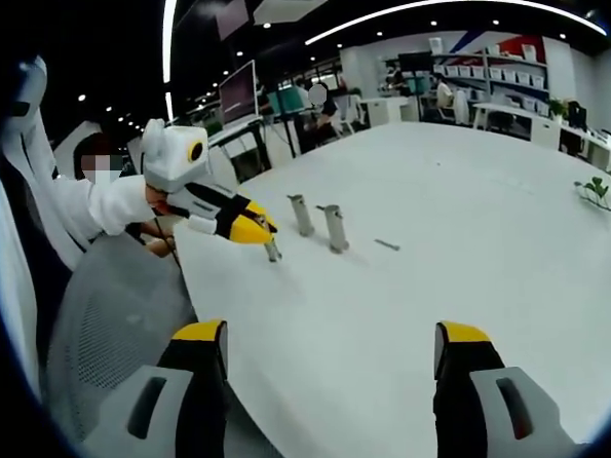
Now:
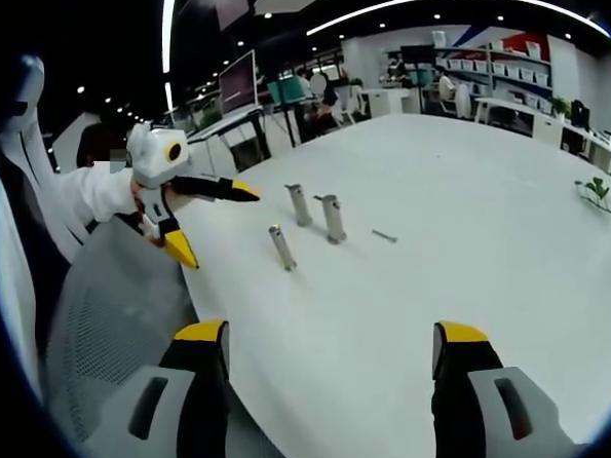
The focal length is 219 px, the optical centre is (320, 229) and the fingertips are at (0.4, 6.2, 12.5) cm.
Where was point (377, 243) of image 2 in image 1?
[379, 251]
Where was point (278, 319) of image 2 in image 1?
[282, 327]
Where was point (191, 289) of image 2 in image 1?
[194, 298]
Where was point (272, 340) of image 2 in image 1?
[276, 347]
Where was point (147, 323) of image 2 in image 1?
[149, 332]
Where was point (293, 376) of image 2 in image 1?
[296, 382]
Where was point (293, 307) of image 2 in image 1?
[295, 314]
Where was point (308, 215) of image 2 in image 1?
[310, 225]
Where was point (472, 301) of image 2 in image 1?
[473, 305]
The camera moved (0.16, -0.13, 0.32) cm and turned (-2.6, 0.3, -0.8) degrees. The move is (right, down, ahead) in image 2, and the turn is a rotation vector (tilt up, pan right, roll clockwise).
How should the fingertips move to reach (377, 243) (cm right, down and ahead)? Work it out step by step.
Same point in image 1: (379, 251)
Lens distortion: small
Corrected for the turn = (379, 251) rotated by (2.6, -0.3, 0.8) degrees = (377, 242)
Disparity in y = 242 - 243 = -1 px, too small to triangulate
Depth by eye ≈ 28.1 cm
Right of the camera ≈ 7.5 cm
Down from the camera ≈ 1.8 cm
Offset = (right, down, depth) - fingertips = (7.5, 1.8, 28.1) - (0.4, 6.2, 12.5) = (7.1, -4.4, 15.6) cm
Between the fingers? no
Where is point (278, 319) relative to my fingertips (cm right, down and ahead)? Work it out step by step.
Same point in image 1: (282, 327)
Lens distortion: small
Corrected for the turn = (282, 327) rotated by (2.6, -0.3, 0.8) degrees = (280, 315)
Disparity in y = 315 - 319 = -4 px, too small to triangulate
Depth by eye ≈ 21.8 cm
Right of the camera ≈ -4.5 cm
Down from the camera ≈ 9.7 cm
Offset = (right, down, depth) - fingertips = (-4.5, 9.7, 21.8) - (0.4, 6.2, 12.5) = (-4.9, 3.5, 9.3) cm
Between the fingers? no
